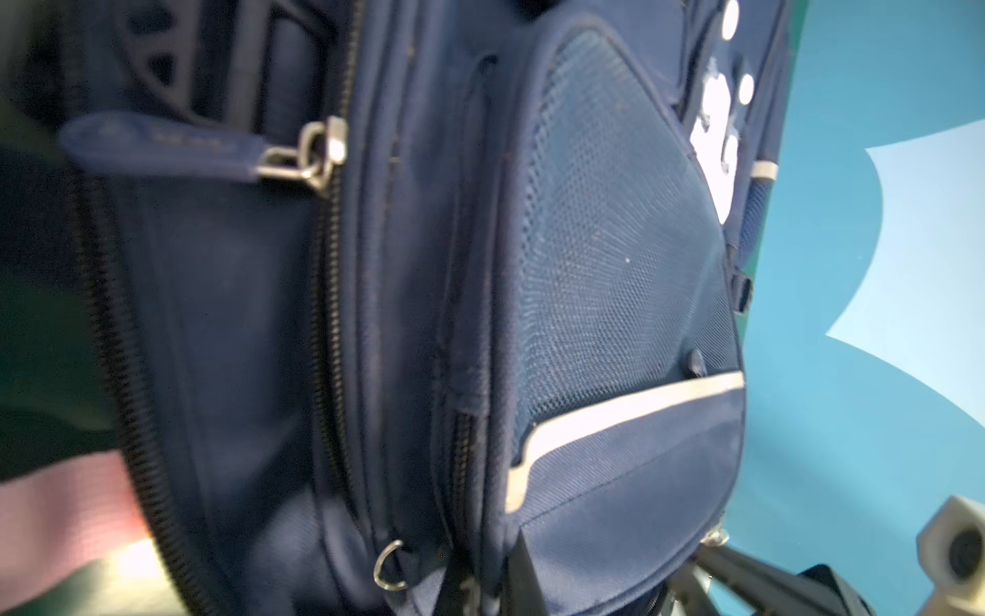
If a sideways scanning beam hits the zip slider seen at (111, 142) after the grey reflective strip seen at (607, 409), is it travelling toward the left or right?
left
Suppose a depth sensor read the grey reflective strip seen at (607, 409) as exactly as far away as the zip slider seen at (111, 142), and the reading for the zip slider seen at (111, 142) was accurate. Was the reading for the grey reflective strip seen at (607, 409) too high or too low?
too low
Would nudging the zip slider seen at (111, 142) leftward in the camera's view give it more room from the grey reflective strip seen at (607, 409)?
yes
Using the usual image convention with the origin at the top-left corner, which has a smaller row index: the zip slider seen at (111, 142) or the grey reflective strip seen at (607, 409)?
the zip slider
